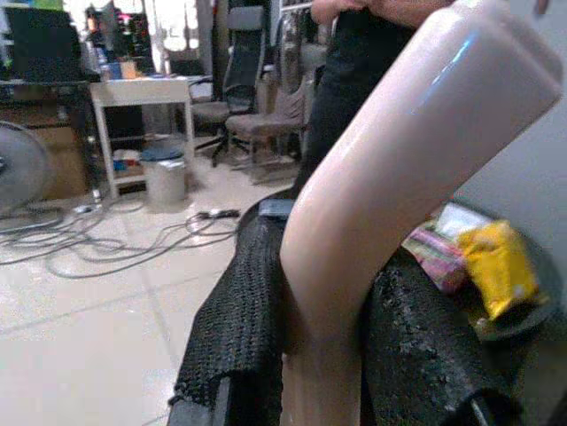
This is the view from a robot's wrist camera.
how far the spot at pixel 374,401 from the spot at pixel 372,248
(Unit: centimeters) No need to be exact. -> 3
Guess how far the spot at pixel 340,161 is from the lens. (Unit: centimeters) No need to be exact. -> 7
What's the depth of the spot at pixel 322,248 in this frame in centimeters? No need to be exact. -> 7
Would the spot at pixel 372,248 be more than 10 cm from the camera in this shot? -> nope
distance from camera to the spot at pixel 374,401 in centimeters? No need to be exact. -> 7
